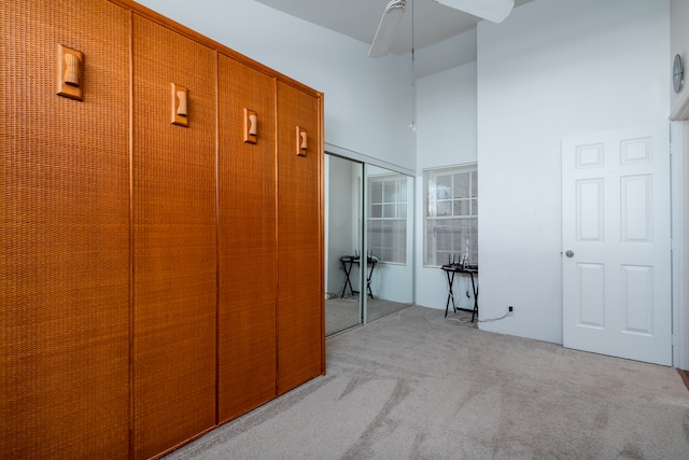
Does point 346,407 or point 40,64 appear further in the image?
point 346,407

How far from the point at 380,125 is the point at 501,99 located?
145 centimetres

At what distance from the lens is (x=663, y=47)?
2854 millimetres

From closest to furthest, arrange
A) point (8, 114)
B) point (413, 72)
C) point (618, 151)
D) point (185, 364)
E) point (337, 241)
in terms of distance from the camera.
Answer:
point (8, 114), point (185, 364), point (618, 151), point (337, 241), point (413, 72)

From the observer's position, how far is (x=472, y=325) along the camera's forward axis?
13.0 feet

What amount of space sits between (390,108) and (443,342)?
3096 millimetres

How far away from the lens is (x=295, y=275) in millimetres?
2363

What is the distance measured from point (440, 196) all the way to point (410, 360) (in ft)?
9.02

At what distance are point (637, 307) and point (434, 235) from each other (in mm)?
2460

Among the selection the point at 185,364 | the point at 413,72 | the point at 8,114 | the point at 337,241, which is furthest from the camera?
the point at 413,72

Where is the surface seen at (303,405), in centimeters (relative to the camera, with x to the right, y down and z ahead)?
(-28, 119, 213)

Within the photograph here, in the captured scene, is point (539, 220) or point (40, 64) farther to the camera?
point (539, 220)

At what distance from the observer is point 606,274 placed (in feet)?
9.93

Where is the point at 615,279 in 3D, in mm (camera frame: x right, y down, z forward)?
(2574, 471, 2990)

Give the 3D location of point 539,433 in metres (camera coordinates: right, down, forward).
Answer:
(1.15, 1.20, 1.85)

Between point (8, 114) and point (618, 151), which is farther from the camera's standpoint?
point (618, 151)

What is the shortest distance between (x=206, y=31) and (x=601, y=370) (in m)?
4.27

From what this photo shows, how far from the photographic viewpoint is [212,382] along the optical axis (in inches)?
72.3

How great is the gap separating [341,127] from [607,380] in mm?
3361

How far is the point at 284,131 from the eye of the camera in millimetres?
2275

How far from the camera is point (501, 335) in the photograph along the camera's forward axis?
3.62 m

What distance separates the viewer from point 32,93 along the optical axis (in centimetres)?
124

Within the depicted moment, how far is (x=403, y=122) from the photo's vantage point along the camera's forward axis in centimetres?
466
